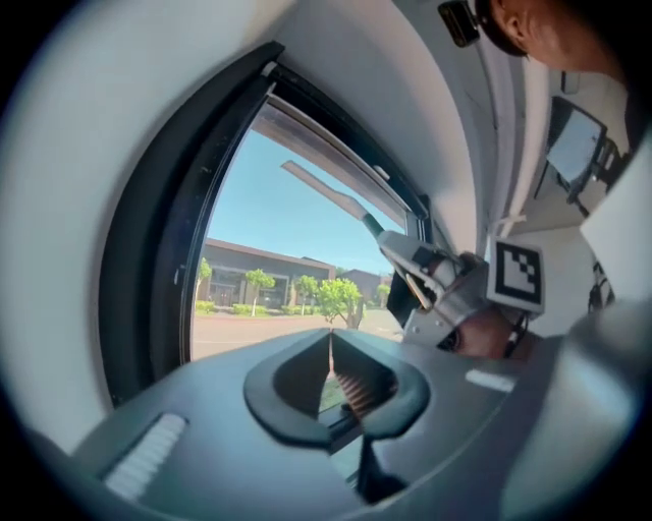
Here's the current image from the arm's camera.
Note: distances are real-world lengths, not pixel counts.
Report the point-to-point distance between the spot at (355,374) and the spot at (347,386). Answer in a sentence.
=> Between the spot at (355,374) and the spot at (347,386), the distance is 1.7 centimetres.
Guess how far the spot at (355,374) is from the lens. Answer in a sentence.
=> Judging by eye, the spot at (355,374) is 7.9 centimetres from the camera.
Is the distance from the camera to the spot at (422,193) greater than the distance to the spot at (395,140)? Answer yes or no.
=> Yes
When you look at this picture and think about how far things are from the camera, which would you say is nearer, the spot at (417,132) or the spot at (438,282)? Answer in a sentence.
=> Checking the spot at (417,132) against the spot at (438,282), the one with less depth is the spot at (438,282).
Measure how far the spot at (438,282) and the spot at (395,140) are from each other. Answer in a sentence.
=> The distance from the spot at (438,282) to the spot at (395,140) is 55.9 centimetres.
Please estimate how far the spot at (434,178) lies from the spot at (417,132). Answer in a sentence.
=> The real-world distance between the spot at (434,178) and the spot at (417,132) is approximately 27.1 centimetres.
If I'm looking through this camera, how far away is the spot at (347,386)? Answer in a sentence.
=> The depth of the spot at (347,386) is 8.5 centimetres.
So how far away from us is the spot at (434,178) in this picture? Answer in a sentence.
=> From the viewpoint of this photo, the spot at (434,178) is 57.7 centimetres away.
